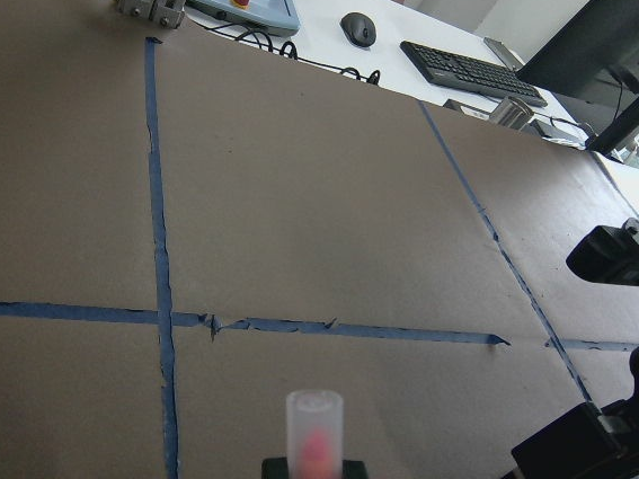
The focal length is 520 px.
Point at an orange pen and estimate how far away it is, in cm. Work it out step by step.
Pixel: (314, 434)
Endpoints: (286, 434), (343, 434)
Apparent size = 343 - 286 = 57 px
Physical size: about 1.6 cm
Distance from the camera = focal length * physical size / apparent size = 520 * 1.6 / 57 = 14.6 cm
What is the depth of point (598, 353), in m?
0.54
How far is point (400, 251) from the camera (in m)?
0.51
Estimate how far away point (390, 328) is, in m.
0.43
